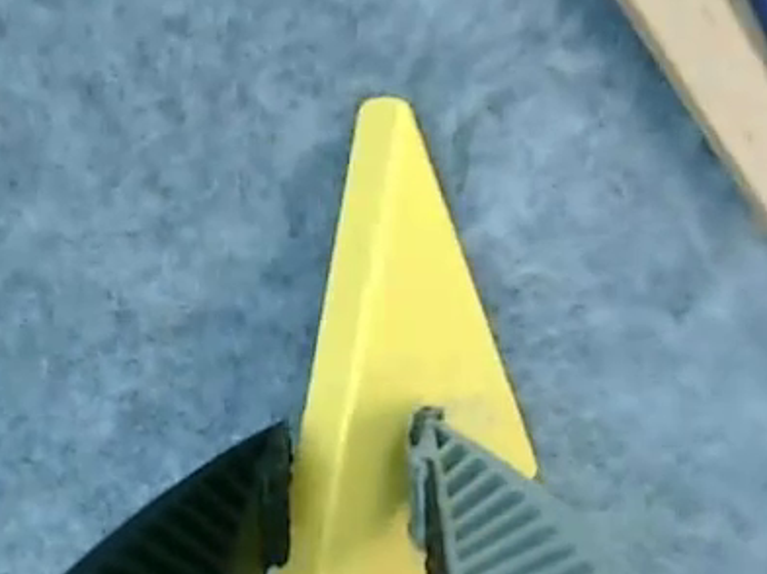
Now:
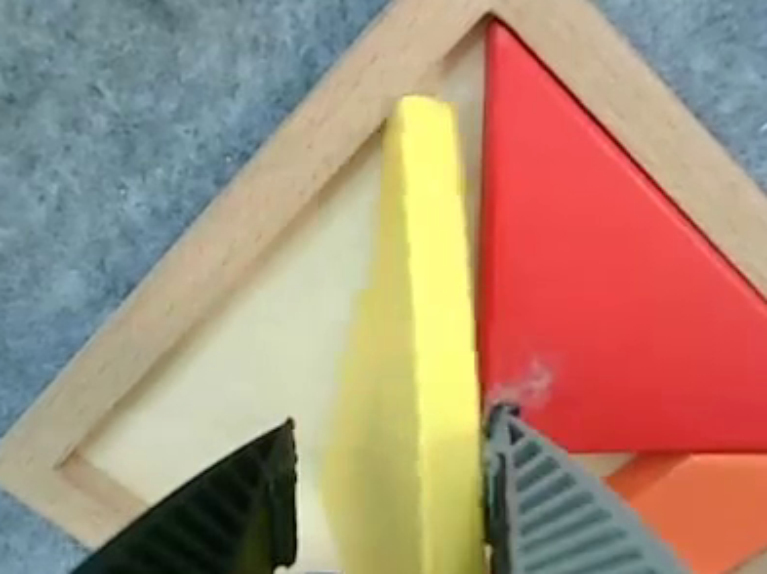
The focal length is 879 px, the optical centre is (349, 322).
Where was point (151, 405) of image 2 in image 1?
out of view
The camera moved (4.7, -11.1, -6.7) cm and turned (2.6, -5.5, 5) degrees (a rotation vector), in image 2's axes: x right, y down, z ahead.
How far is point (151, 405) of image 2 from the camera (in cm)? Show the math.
Match in image 1: out of view, so can't triangulate
Depth ≈ 15.2 cm
